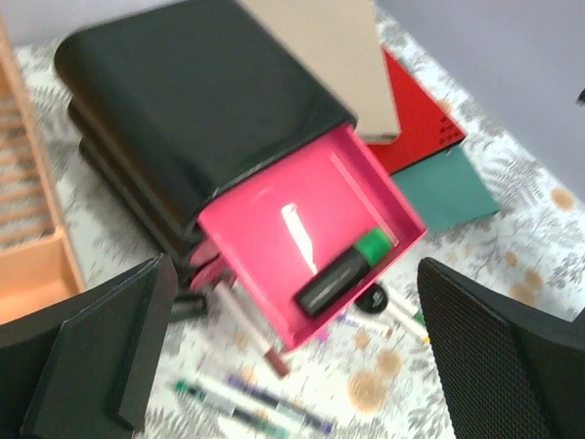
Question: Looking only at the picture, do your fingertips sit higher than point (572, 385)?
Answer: Yes

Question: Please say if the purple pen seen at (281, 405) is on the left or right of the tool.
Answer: Left

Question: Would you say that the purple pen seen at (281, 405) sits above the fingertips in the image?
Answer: No

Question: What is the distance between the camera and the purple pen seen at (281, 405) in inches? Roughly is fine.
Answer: 16in

